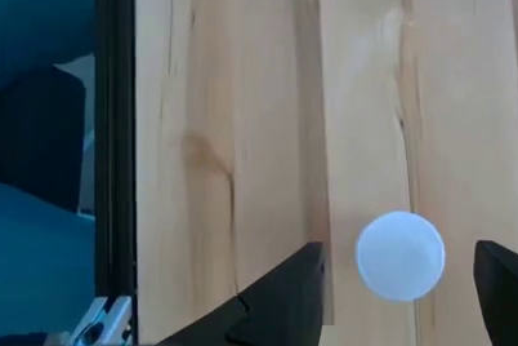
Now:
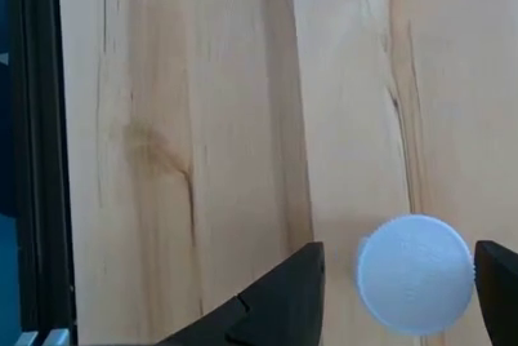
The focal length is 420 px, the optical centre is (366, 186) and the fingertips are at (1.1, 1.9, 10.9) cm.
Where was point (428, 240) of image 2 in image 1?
[411, 232]
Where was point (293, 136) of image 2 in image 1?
[316, 145]
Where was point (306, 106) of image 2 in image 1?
[328, 121]
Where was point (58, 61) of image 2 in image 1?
[132, 85]
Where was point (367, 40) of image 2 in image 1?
[381, 70]
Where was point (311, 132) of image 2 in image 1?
[331, 142]
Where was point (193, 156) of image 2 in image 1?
[235, 161]
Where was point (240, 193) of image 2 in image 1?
[271, 191]
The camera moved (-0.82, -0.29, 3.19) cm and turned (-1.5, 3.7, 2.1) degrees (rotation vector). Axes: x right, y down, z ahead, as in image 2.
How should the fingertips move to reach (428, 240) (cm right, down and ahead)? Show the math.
Same point in image 1: (411, 232)
Lens distortion: small
Corrected for the turn = (411, 232) rotated by (1.5, -3.7, -2.1) degrees = (385, 220)
Shift in x = 385 − 428 = -43 px
Pixels from centre = 385 − 366 = 19 px
Depth = (focal length × move right − pixels from centre × move ahead) / shift = (420 × (-0.82) − 19 × 3.19) / (-43) = (-344.4 − 60.61) / (-43) = -405.01 / (-43) = 9.4 cm
Right of the camera = (x − centre x) × depth / focal length = (428 − 366) × 9.4 / 420 = 1.4 cm
Down from the camera = (y − centre y) × depth / focal length = (240 − 186) × 9.4 / 420 = 1.2 cm
From the fingertips = (right, down, depth) − fingertips = (1.4, 1.2, 9.4) − (1.1, 1.9, 10.9) = (0.3, -0.7, -1.5) cm
Would the fingertips close on that exact spot? maybe
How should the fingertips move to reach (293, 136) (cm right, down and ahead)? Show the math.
Same point in image 1: (316, 145)
Lens distortion: small
Corrected for the turn = (316, 145) rotated by (1.5, -3.7, -2.1) degrees = (286, 136)
Shift in x = 286 − 293 = -7 px, too small to triangulate
Depth by eye ≈ 15.8 cm
Right of the camera = (x − centre x) × depth / focal length = (293 − 366) × 15.8 / 420 = -2.7 cm
Down from the camera = (y − centre y) × depth / focal length = (136 − 186) × 15.8 / 420 = -1.9 cm
From the fingertips = (right, down, depth) − fingertips = (-2.7, -1.9, 15.8) − (1.1, 1.9, 10.9) = (-3.8, -3.8, 4.9) cm
Would the fingertips close on that exact spot? no
